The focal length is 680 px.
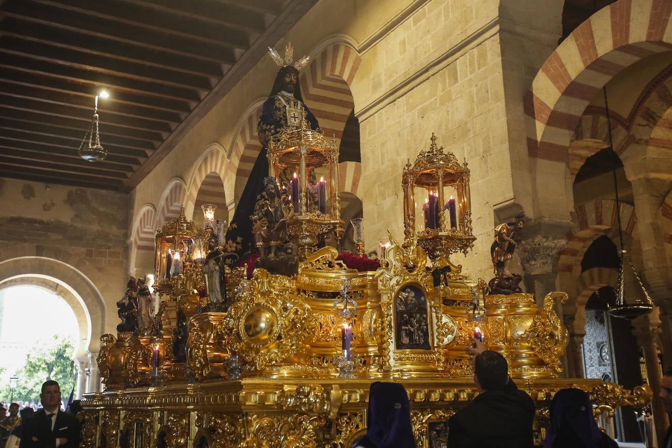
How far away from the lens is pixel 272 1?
8446 mm

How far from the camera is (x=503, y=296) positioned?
11.8 feet

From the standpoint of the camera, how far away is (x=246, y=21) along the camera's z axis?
8735 mm

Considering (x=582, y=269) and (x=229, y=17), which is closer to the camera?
(x=229, y=17)

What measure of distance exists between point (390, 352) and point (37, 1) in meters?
6.93

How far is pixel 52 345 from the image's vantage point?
28661mm

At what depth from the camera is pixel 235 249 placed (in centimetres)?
405

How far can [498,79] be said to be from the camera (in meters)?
5.09

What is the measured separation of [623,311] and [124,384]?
5236 millimetres

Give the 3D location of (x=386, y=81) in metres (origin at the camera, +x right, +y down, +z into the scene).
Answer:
(0.48, -1.35, 6.43)

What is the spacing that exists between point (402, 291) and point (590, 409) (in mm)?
967

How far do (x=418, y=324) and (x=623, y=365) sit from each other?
11609 mm

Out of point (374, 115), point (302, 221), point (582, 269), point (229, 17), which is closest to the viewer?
point (302, 221)

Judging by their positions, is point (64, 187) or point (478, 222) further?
point (64, 187)

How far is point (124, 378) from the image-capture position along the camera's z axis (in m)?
5.12

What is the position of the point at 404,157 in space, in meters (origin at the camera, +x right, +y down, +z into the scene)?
(0.60, -0.59, 5.98)

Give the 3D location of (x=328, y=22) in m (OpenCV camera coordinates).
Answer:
(-0.09, -2.30, 7.75)

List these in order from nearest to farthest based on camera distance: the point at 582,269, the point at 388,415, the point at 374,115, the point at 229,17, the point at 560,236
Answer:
the point at 388,415
the point at 560,236
the point at 374,115
the point at 229,17
the point at 582,269

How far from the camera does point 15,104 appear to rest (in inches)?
415

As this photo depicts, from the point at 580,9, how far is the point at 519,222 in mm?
4696

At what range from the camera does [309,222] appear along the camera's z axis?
357 cm

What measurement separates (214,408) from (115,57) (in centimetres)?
728

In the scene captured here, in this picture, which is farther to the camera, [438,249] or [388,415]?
[438,249]
